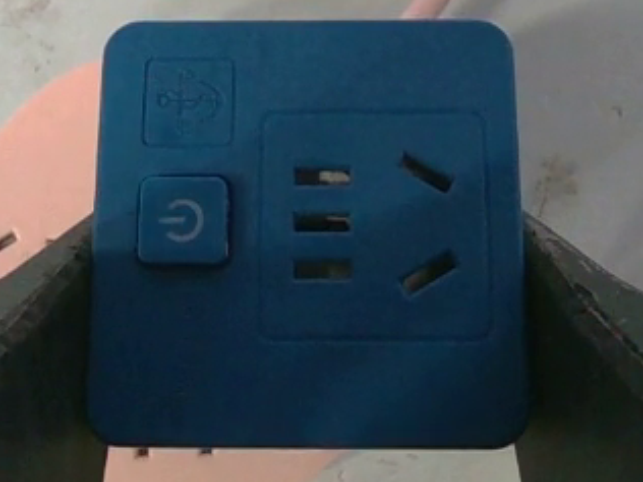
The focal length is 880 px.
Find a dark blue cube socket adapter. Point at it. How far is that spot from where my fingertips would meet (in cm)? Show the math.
Where the fingertips would meet: at (308, 235), depth ≈ 14.9 cm
Dark blue cube socket adapter: at (308, 312), depth ≈ 11.5 cm
Forward = object depth − fingertip depth = 11.5 − 14.9 = -3.4 cm
Right of the fingertips ≈ 0.0 cm
Down from the fingertips ≈ 0.6 cm
Straight-line distance = √(forward² + right² + down²) = √((-3.4)² + 0.0² + 0.6²) = 3.5 cm
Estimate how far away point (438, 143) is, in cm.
12.1
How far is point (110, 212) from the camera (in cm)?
12.1
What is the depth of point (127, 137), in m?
0.123
